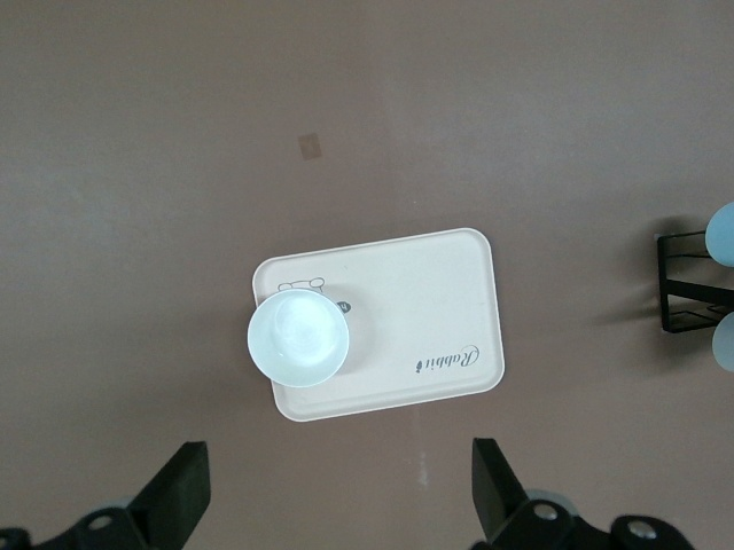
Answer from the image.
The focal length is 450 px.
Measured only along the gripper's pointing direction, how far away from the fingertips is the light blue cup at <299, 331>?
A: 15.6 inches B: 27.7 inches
A
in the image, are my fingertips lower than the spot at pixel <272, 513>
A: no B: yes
A
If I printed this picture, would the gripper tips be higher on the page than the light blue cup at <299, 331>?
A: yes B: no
B
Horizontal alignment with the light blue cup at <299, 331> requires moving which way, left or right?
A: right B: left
B
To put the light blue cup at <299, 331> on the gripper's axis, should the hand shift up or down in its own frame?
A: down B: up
A
